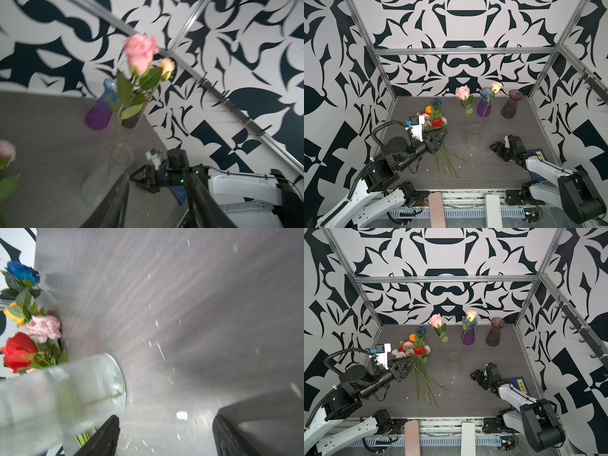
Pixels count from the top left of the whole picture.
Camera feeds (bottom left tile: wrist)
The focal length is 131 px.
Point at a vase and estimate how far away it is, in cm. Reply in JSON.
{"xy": [48, 396], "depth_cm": 12.7}
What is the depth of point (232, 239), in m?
0.08
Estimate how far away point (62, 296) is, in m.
0.30
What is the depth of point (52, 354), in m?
0.33
